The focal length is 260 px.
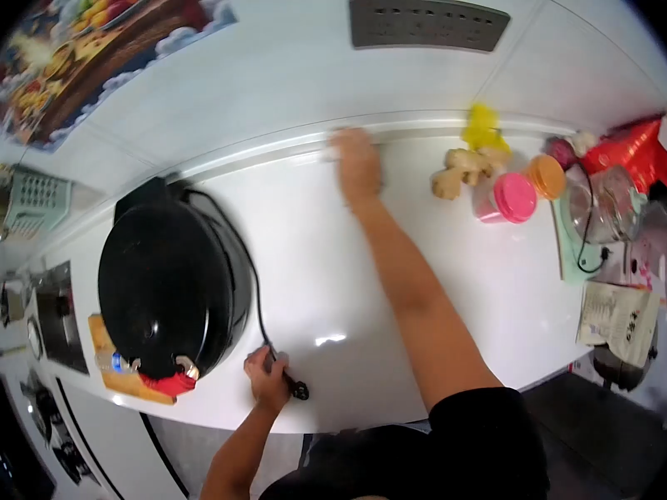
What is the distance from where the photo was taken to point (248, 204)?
0.480 metres

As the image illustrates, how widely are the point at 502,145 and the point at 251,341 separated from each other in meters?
0.669

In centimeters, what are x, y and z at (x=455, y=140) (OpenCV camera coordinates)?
(25.8, -23.3, 45.8)

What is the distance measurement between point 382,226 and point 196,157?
38.0 centimetres

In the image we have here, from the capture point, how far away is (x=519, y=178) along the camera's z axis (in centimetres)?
30.7

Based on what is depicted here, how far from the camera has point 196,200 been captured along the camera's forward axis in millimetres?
494

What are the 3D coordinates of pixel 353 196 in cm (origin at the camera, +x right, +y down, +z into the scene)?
(3.4, -8.9, 41.9)

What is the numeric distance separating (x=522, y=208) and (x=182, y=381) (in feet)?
2.019

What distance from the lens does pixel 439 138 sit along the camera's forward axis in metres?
0.458

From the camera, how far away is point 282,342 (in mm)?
463

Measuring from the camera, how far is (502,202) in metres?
0.323

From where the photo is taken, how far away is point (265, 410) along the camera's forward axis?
41.9 cm

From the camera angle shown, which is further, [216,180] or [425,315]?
[216,180]

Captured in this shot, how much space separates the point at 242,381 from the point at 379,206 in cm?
46.5

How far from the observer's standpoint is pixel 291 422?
43.2cm

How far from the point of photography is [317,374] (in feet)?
1.474

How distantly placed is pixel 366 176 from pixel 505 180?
22.8cm

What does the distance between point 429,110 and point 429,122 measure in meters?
0.038

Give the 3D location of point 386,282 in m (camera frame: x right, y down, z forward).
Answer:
(0.078, 0.048, 0.368)
